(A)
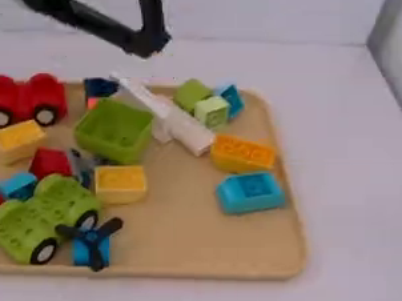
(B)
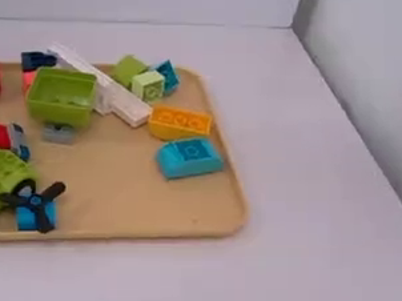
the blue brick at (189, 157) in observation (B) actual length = 6.2 cm
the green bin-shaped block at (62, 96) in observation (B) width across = 7.0 cm
